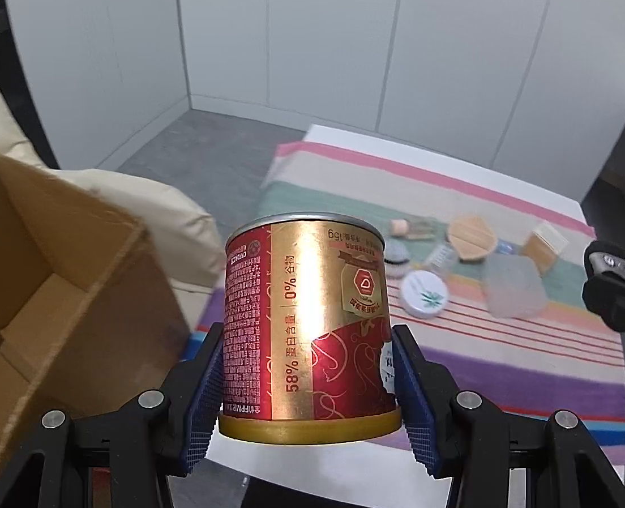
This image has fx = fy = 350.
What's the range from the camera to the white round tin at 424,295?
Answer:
36.2 centimeters
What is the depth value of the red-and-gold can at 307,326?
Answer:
8.6 centimeters
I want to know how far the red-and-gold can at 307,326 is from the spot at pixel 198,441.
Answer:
4.1 centimeters
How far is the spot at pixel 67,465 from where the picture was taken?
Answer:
5.1 centimeters
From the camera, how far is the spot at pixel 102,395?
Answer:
19.4 centimeters
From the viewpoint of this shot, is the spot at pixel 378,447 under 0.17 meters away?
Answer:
No
